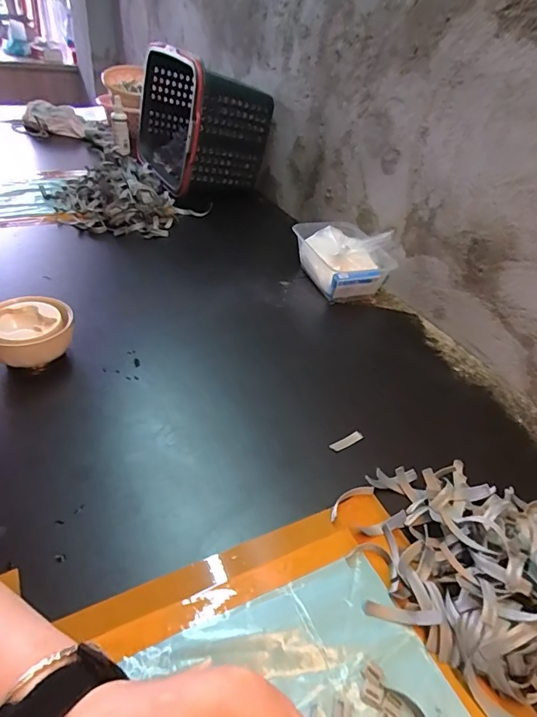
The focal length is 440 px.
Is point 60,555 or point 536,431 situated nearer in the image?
point 60,555

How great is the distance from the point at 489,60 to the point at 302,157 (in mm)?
442

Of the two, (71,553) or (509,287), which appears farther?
(509,287)

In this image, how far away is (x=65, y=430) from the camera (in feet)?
1.407

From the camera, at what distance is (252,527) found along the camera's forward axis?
366 mm

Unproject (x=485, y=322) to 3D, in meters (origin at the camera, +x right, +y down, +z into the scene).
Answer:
(0.276, -0.046, 0.568)

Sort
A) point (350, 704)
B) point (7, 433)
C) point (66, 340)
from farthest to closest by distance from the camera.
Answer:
point (66, 340)
point (7, 433)
point (350, 704)

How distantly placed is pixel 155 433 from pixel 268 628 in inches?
7.72

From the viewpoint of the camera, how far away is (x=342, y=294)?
0.658m

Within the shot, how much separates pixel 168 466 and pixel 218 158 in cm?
75.0

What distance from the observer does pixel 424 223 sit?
24.69 inches

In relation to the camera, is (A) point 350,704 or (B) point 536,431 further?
(B) point 536,431

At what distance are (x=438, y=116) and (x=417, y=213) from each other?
122 millimetres

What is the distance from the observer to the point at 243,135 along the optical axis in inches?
36.95

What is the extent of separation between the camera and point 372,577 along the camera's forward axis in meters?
0.343

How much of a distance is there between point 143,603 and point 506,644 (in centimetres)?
24.1

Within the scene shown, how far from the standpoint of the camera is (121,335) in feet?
1.813

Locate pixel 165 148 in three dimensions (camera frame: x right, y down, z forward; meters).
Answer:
(-0.295, -0.602, 1.264)

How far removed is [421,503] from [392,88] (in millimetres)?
568

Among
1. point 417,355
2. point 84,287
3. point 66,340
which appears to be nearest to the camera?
point 66,340

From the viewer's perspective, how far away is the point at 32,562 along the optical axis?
32.6 cm

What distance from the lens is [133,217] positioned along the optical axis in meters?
0.810

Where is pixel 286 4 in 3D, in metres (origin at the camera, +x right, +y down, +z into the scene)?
(0.034, -0.666, 0.828)
